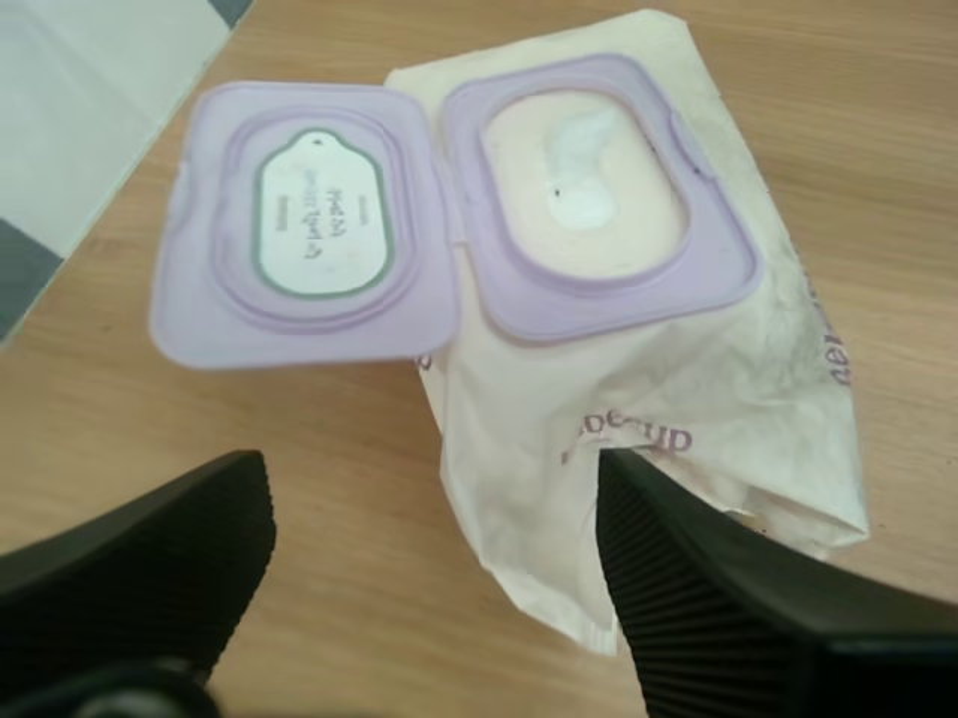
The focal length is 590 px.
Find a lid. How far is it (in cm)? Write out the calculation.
Position in the image: (307, 250)
Opposite edges: (165, 232), (722, 190)
Apparent span = √((722 - 165)² + (232 - 190)²) = 559 px
Actual span ≈ 14.6 cm
Distance = focal length × actual span / apparent span = 590 × 14.6 / 559 = 15.4 cm
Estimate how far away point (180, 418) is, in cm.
21.5
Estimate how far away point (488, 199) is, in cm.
16.4
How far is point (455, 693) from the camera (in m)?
0.176
